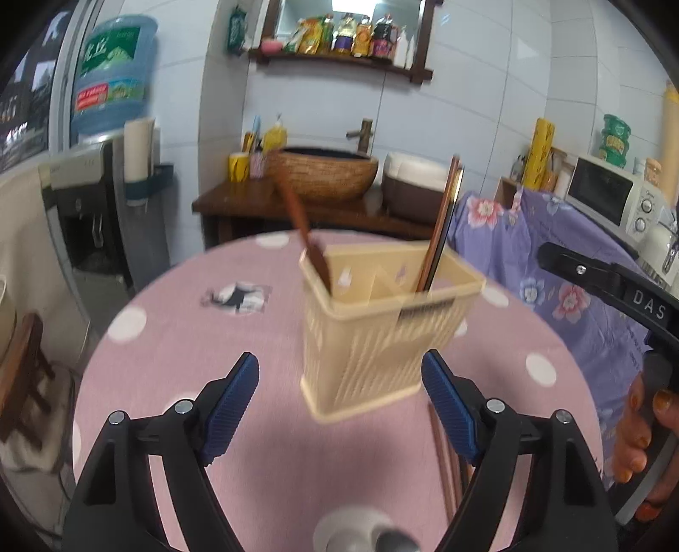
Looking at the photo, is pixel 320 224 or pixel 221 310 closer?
pixel 221 310

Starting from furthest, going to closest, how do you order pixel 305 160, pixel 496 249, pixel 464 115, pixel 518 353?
pixel 464 115, pixel 496 249, pixel 305 160, pixel 518 353

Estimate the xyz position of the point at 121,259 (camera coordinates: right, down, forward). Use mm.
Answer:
(-652, -75, 570)

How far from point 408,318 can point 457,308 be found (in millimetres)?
53

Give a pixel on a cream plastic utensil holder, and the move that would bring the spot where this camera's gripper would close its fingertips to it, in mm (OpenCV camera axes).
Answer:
(382, 336), offset (29, 0, 42)

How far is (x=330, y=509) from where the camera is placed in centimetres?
16.0

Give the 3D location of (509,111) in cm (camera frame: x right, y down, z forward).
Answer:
(82.8, -85.3, 85.9)

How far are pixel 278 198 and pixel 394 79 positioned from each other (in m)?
0.740

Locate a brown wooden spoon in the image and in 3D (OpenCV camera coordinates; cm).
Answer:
[306,238], at (-2.3, -3.2, 17.6)

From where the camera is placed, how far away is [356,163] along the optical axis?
2.302 ft

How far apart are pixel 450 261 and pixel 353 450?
0.663 feet

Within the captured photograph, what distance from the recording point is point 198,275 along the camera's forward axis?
39.5 centimetres

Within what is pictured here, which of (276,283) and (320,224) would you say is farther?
(320,224)

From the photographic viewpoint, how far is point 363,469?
0.195 metres

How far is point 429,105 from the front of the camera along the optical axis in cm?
89.9

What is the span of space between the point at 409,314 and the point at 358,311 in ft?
0.137

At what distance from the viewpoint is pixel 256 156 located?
900 mm

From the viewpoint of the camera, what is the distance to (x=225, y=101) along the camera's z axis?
713mm

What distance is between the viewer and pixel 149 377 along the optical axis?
227mm

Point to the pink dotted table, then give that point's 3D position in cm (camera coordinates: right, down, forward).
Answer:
[178, 331], at (-21.3, 6.2, 29.3)
